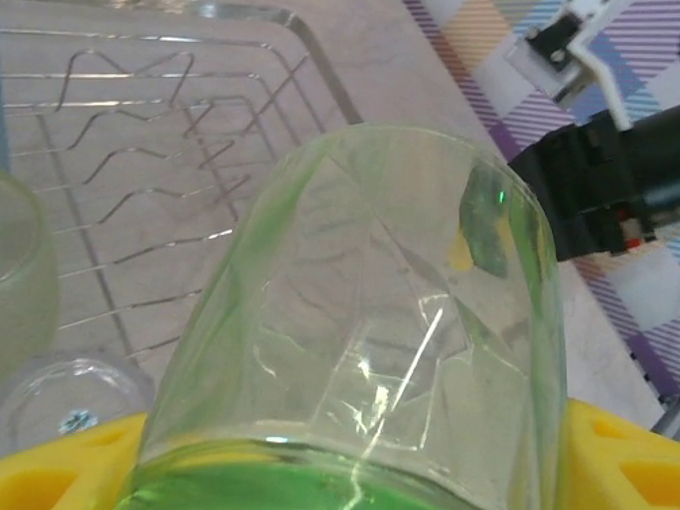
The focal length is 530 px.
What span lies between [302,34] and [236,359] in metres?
0.401

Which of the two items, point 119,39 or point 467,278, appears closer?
point 467,278

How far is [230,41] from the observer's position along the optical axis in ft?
1.732

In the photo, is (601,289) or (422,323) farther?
(601,289)

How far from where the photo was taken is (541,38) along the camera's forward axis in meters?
0.266

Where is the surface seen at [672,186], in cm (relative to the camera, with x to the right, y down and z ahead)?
(15.1, -3.1, 23.7)

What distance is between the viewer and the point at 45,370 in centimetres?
21.2

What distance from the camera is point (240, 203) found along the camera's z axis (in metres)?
0.443

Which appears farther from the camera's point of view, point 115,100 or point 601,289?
point 601,289

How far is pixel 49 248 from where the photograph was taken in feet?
0.719

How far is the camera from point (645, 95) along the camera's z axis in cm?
63.3

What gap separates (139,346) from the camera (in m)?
0.348

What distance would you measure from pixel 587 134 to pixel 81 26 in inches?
16.37

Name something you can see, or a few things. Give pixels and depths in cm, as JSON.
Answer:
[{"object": "green cup", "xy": [366, 359], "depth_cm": 7.8}]

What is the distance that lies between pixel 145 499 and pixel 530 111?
77.2 cm

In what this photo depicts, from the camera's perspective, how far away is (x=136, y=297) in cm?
36.2

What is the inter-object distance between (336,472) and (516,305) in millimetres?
44

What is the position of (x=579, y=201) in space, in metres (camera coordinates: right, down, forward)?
(0.112, -0.025, 0.246)
